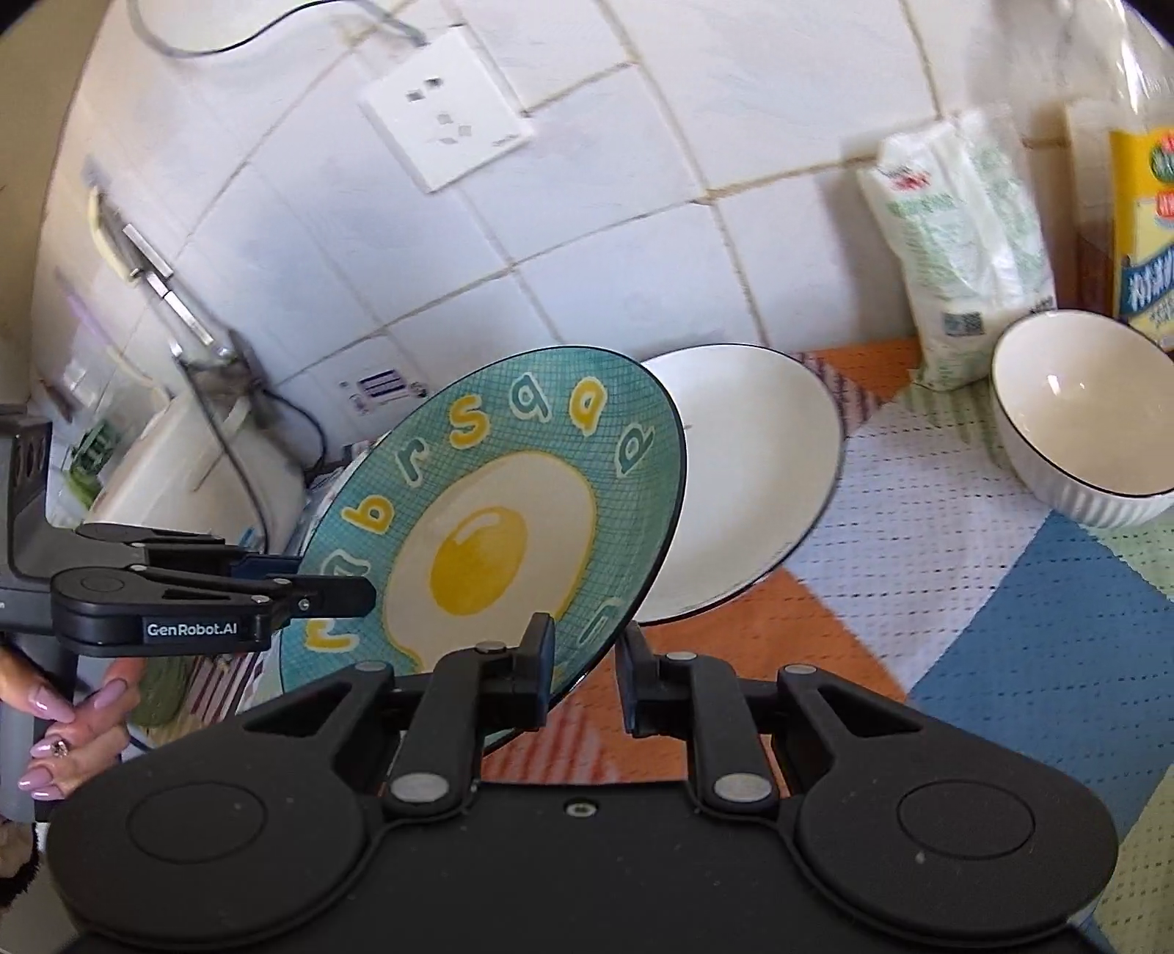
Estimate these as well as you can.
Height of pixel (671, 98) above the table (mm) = 194
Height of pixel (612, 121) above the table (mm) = 193
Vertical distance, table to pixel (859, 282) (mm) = 46
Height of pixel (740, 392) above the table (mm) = 28
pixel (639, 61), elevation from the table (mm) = 222
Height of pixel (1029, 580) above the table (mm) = 0
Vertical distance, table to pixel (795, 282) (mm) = 55
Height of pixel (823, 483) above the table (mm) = 33
